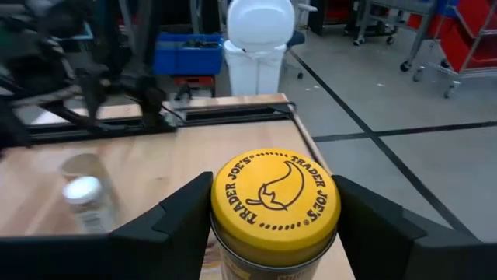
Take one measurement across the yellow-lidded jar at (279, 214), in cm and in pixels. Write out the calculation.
Actual size ≈ 4.4 cm
Edge pixels: (211, 214), (339, 214)
Size in the image = 339 - 211 = 128 px
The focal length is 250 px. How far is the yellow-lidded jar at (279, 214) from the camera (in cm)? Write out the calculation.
Distance from the camera = focal length * actual size / size in the image = 250 * 4.4 / 128 = 8.6 cm
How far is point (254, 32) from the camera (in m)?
1.58
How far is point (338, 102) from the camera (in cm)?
235.9
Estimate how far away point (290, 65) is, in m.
3.15
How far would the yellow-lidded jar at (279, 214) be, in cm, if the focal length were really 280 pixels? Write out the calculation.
Distance from the camera = focal length * actual size / size in the image = 280 * 4.4 / 128 = 9.6 cm
